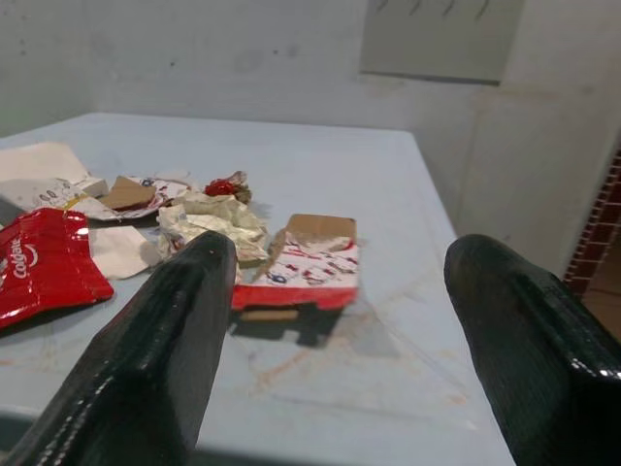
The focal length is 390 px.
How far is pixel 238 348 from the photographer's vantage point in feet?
0.922

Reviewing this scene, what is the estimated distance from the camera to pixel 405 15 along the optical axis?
2.672 feet

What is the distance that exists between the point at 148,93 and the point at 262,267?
74.8 centimetres

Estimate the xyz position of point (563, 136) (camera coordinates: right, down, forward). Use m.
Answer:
(0.568, -0.212, 0.873)

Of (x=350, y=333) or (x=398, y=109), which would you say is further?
(x=398, y=109)

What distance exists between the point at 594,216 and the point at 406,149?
0.507 metres

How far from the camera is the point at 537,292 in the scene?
0.228 feet

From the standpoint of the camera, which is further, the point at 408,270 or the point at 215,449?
the point at 408,270

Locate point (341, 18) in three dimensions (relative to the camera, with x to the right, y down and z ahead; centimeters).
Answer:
(6.5, -45.2, 83.0)

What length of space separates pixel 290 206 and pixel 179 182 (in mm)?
153

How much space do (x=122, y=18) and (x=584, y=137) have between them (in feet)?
3.491

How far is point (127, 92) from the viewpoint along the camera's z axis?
92.8 centimetres

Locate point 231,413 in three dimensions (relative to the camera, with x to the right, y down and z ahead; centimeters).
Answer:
(-4.8, 11.0, 23.5)

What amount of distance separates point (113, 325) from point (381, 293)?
0.305 metres

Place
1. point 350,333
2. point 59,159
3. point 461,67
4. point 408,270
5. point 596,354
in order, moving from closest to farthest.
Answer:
1. point 596,354
2. point 350,333
3. point 408,270
4. point 59,159
5. point 461,67

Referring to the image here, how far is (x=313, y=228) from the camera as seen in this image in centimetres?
41.9

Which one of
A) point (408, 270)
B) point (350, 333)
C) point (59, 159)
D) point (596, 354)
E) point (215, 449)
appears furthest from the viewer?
point (59, 159)

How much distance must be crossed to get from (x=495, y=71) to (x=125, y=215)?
799 mm

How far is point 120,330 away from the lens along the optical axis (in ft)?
0.200

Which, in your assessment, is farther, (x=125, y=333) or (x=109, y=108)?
(x=109, y=108)

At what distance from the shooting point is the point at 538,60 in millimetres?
828

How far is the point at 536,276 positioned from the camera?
7.4 centimetres

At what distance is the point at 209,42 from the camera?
870 millimetres
